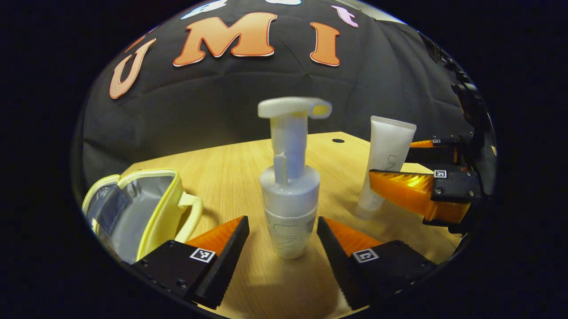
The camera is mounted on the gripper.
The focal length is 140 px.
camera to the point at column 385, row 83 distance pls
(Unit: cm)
53.2 centimeters
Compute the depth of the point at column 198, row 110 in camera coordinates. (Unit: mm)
437 millimeters
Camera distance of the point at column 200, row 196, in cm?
26.0 centimeters
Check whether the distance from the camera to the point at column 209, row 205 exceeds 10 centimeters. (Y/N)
Y
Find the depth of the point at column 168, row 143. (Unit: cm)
46.1 centimeters
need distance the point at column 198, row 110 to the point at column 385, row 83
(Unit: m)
0.962 meters
